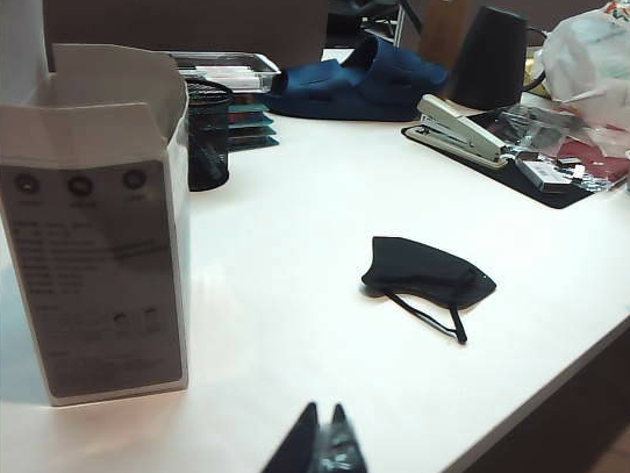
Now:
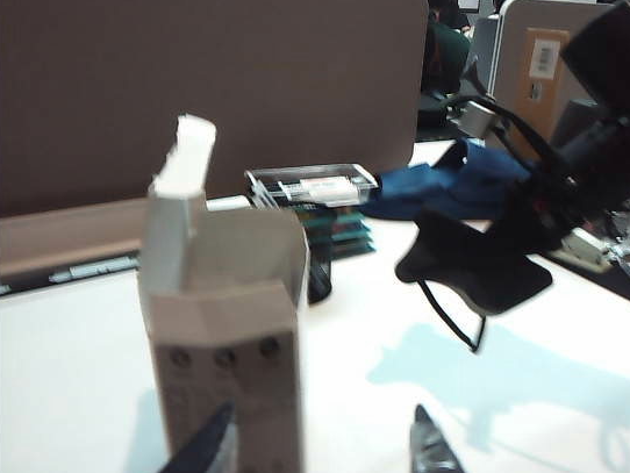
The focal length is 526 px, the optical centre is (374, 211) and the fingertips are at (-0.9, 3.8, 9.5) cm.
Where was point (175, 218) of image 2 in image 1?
[25, 13]
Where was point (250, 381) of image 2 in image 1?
[112, 213]
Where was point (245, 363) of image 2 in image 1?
[105, 191]
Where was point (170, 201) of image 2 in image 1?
out of view
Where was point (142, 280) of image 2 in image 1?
out of view
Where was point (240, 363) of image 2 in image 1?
[98, 191]
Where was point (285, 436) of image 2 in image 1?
[157, 278]
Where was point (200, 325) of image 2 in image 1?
[46, 142]
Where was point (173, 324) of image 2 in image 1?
[15, 140]
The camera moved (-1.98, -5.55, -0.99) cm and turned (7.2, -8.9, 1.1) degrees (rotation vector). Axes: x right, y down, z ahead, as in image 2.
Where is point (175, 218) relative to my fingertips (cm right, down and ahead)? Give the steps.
Match in image 1: (25, 13)
Lens distortion: small
With the camera's turn undone = (25, 13) rotated by (-7.2, 8.9, -1.1) degrees = (140, 103)
Shift in y = 103 − 218 = -115 px
Pixels from centre = 103 − 211 = -108 px
Depth = (focal length × move down − pixels from centre × move ahead) / shift = (526 × (-5.55) − (-108) × (-0.99)) / (-115) = (-2919.3 − 106.92) / (-115) = -3026.22 / (-115) = 26.3 cm
Right of the camera = (x − centre x) × depth / focal length = (175 − 374) × 26.3 / 526 = -9.9 cm
Down from the camera = (y − centre y) × depth / focal length = (218 − 211) × 26.3 / 526 = 0.3 cm
From the fingertips = (right, down, depth) − fingertips = (-9.9, 0.3, 26.3) − (-0.9, 3.8, 9.5) = (-9.0, -3.5, 16.8) cm
If I closed now, would that point be between the fingertips? no
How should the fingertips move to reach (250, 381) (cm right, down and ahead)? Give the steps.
Match in image 1: (112, 213)
Lens distortion: small
With the camera's turn undone = (112, 213) rotated by (-7.2, 8.9, -1.1) degrees = (206, 281)
Shift in y = 281 − 381 = -100 px
Pixels from centre = 281 − 211 = 70 px
Depth = (focal length × move down − pixels from centre × move ahead) / shift = (526 × (-5.55) − 70 × (-0.99)) / (-100) = (-2919.3 − (-69.3)) / (-100) = -2850 / (-100) = 28.5 cm
Right of the camera = (x − centre x) × depth / focal length = (250 − 374) × 28.5 / 526 = -6.7 cm
Down from the camera = (y − centre y) × depth / focal length = (381 − 211) × 28.5 / 526 = 9.2 cm
From the fingertips = (right, down, depth) − fingertips = (-6.7, 9.2, 28.5) − (-0.9, 3.8, 9.5) = (-5.8, 5.4, 19.0) cm
If I closed now, would that point be between the fingertips? no
